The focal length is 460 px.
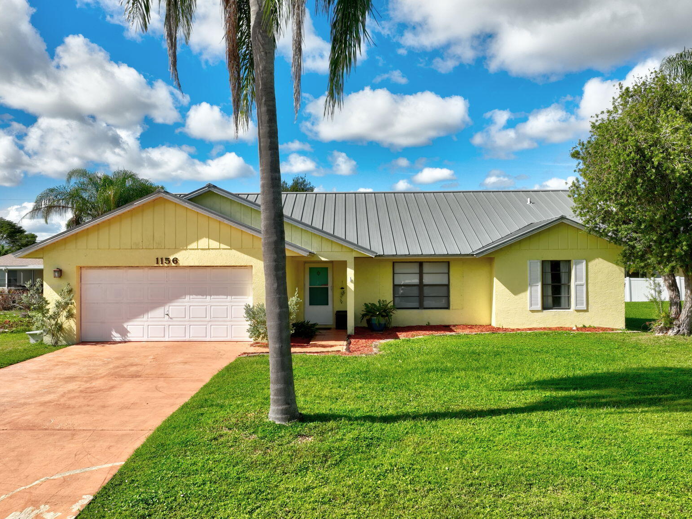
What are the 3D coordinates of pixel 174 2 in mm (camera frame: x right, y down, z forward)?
(-2401, -3596, 6413)

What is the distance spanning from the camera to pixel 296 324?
13888 mm

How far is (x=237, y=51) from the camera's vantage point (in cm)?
704

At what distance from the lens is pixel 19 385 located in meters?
8.60

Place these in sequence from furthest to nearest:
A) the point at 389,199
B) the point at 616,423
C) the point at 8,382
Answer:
the point at 389,199 > the point at 8,382 > the point at 616,423

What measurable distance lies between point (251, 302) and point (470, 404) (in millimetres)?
7587

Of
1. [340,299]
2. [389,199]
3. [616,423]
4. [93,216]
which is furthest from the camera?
[93,216]

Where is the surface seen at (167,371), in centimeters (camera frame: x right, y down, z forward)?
(-373, 235, 962)

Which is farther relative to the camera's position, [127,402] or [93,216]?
[93,216]

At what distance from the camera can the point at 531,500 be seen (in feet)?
13.8

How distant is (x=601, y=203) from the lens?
13.3 metres

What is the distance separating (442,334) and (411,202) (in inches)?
281

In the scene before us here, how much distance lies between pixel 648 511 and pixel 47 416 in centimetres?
768

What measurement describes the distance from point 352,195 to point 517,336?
31.2ft

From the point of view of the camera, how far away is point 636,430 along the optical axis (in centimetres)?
592

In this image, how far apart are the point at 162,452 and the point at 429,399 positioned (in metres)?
3.95

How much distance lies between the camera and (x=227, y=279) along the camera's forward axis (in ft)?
42.7

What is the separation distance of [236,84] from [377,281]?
967 cm

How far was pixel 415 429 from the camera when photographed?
5.97m

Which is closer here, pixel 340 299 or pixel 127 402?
pixel 127 402

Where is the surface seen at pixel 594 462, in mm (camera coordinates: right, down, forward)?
(2675, 2189, 4963)

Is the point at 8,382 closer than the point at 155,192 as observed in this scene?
Yes

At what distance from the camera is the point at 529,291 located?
14.8m
